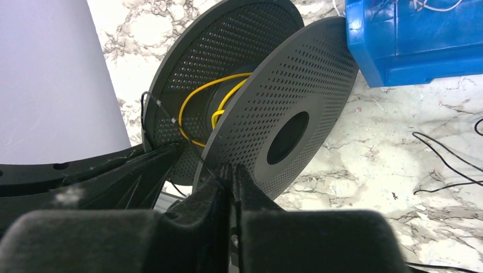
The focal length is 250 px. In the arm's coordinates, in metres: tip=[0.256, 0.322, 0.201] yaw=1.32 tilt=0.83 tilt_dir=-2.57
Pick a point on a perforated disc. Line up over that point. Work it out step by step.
Perforated disc: at (284, 109)
Spot straight below the gripper: (264, 152)
Error right in the image ≈ 0.006 m
Error up in the image ≈ 0.029 m
Image right, in the arm's axes = (cos(yaw), sin(yaw)) = (cos(1.32), sin(1.32)) = (0.248, 0.969)
Image up, in the arm's axes = (-sin(yaw), cos(yaw)) = (-0.969, 0.248)
Move = error right · image right + error up · image up = 0.006 · (0.248, 0.969) + 0.029 · (-0.969, 0.248) = (-0.027, 0.013) m
Goal = tip + move = (0.256, 0.322) + (-0.027, 0.013) = (0.229, 0.335) m
Length of the move = √((-0.027)² + 0.013²) = 0.030 m
Lined up before the move (within 0.02 m)? 0.030 ≥ 0.02, so no
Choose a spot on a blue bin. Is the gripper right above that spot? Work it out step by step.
Blue bin: at (413, 46)
Spot straight below the gripper: (264, 152)
Error right in the image ≈ 0.061 m
Error up in the image ≈ 0.069 m
Image right, in the arm's axes = (cos(yaw), sin(yaw)) = (cos(1.32), sin(1.32)) = (0.248, 0.969)
Image up, in the arm's axes = (-sin(yaw), cos(yaw)) = (-0.969, 0.248)
Move = error right · image right + error up · image up = 0.061 · (0.248, 0.969) + 0.069 · (-0.969, 0.248) = (-0.052, 0.076) m
Goal = tip + move = (0.256, 0.322) + (-0.052, 0.076) = (0.204, 0.398) m
Length of the move = √((-0.052)² + 0.076²) = 0.092 m
Lined up (within 0.02 m)? 0.092 ≥ 0.02, so no
